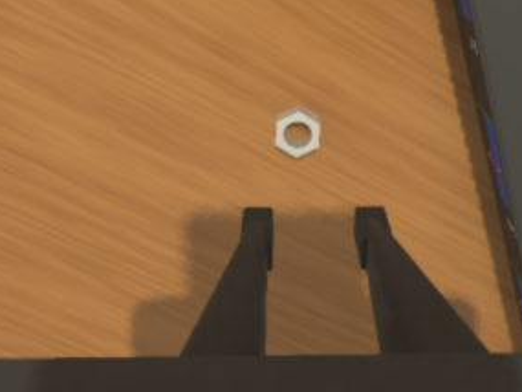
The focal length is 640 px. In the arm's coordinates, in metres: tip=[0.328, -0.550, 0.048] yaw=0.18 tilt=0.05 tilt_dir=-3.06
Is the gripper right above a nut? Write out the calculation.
Nut: at (292, 143)
Where the gripper would land: (313, 128)
Error right in the picture ≈ -0.008 m
Error up in the picture ≈ -0.007 m
Picture right, in the arm's axes = (cos(yaw), sin(yaw)) = (cos(0.18), sin(0.18)) = (0.984, 0.179)
Picture up, in the arm's axes = (-sin(yaw), cos(yaw)) = (-0.179, 0.984)
Move = error right × picture right + error up × picture up = -0.008 × (0.984, 0.179) + (-0.007) × (-0.179, 0.984) = (-0.007, -0.008) m
Goal = tip + move = (0.328, -0.550) + (-0.007, -0.008) = (0.321, -0.558) m
Distance to move = √((-0.007)² + (-0.008)²) = 0.011 m
Lined up (within 0.02 m)? 0.011 < 0.02, so yes
